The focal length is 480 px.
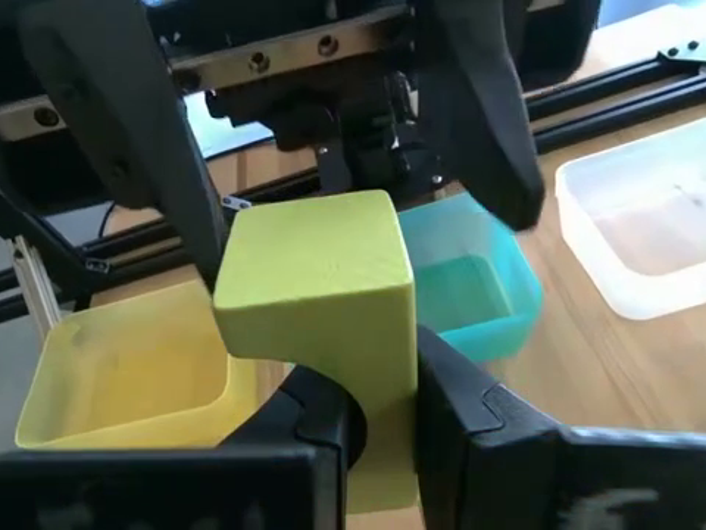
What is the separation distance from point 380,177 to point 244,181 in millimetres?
209

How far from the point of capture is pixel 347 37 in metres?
0.135

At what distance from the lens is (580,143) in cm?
50.9

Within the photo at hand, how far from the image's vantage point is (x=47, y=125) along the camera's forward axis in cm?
12.6

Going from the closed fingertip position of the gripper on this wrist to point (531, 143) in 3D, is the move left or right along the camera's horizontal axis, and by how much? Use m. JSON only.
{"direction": "right", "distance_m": 0.030}

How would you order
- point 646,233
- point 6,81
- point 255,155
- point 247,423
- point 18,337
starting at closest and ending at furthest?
point 247,423, point 6,81, point 646,233, point 255,155, point 18,337

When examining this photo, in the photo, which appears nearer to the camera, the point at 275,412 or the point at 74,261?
the point at 275,412

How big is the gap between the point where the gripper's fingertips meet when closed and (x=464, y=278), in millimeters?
339

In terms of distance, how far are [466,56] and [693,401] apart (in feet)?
1.092

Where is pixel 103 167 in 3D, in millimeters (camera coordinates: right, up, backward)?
(-66, 26, -122)

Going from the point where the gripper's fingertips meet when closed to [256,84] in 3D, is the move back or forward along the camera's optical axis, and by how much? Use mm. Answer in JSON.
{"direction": "forward", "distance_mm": 30}

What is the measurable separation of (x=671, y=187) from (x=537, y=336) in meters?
0.195

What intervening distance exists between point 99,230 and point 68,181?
54.4 centimetres

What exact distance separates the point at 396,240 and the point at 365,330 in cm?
1.7

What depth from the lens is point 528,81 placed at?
167mm

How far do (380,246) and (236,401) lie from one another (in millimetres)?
311

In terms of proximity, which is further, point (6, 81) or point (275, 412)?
point (6, 81)

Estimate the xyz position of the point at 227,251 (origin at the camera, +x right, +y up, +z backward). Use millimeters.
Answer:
(-23, 3, -86)

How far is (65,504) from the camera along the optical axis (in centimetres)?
3.6

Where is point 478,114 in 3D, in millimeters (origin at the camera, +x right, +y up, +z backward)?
(26, 31, -101)

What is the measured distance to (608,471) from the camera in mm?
37

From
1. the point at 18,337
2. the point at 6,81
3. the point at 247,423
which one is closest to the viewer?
the point at 247,423

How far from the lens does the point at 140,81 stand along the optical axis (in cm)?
10.2

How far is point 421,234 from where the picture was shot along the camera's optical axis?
1.412 feet

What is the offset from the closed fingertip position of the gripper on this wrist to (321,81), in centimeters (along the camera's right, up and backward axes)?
(-1.4, 7.5, -3.6)

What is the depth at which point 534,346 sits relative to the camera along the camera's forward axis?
1.252 ft

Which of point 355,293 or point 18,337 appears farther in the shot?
point 18,337
